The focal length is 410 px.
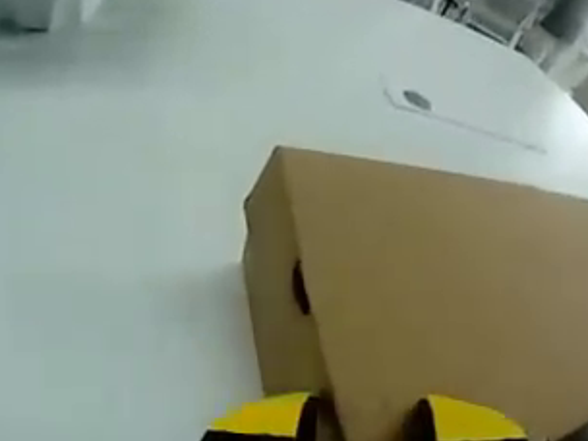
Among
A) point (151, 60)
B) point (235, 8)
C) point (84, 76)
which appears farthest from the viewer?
point (235, 8)

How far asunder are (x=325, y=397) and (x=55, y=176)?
236 mm

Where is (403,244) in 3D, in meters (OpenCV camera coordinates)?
(0.042, 0.010, 0.153)

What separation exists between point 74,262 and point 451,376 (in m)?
0.205

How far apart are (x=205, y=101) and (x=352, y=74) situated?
0.696 feet

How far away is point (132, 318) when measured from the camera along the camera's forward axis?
8.07 inches

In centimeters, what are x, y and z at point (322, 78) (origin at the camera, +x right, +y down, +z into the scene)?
(2.9, -16.3, 44.9)

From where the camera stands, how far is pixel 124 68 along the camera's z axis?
35.4 cm

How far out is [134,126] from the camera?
0.304 metres

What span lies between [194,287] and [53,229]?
0.325 ft

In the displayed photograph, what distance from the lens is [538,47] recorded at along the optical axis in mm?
2608

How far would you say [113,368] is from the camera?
0.183 meters

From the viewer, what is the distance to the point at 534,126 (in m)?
0.594

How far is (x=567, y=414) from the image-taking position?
12.2 cm

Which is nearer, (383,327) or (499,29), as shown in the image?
(383,327)

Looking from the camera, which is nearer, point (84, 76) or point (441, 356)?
point (441, 356)

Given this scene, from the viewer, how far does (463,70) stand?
0.659 metres

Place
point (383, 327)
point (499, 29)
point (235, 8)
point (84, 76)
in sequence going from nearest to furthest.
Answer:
point (383, 327) → point (84, 76) → point (235, 8) → point (499, 29)

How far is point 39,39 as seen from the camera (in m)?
0.349

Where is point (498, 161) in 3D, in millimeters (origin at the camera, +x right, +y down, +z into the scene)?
(247, -72, 450)

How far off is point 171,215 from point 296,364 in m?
0.155

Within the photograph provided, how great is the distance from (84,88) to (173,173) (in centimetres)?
13.6

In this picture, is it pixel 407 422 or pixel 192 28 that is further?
pixel 192 28
